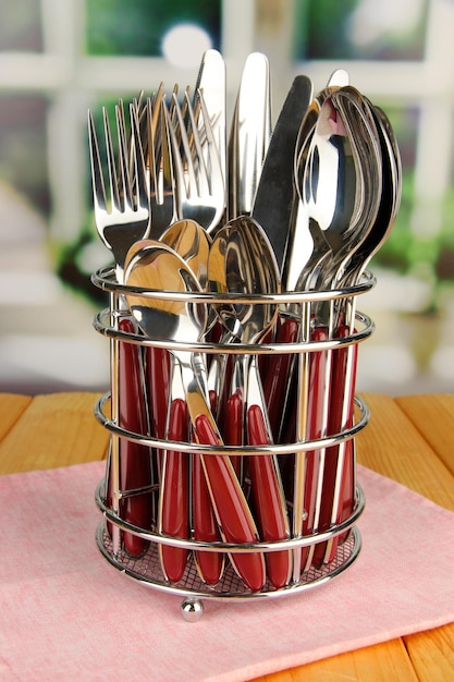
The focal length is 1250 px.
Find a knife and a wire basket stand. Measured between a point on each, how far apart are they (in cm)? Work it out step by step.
Knife: pixel (282, 169), depth ≈ 55.7 cm
Wire basket stand: pixel (291, 448), depth ≈ 50.9 cm
Offset in the image plane ≈ 12.0 cm
Depth offset = 55.7 - 50.9 = 4.8 cm
Straight-line distance = √(offset in the image plane² + depth offset²) = √(12.0² + 4.8²) = 12.9 cm
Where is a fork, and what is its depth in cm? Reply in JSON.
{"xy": [124, 354], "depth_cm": 53.6}
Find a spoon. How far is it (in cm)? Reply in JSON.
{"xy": [252, 327], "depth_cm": 51.4}
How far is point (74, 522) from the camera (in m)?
0.622
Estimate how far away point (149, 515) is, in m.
0.554
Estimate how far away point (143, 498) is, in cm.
55.0
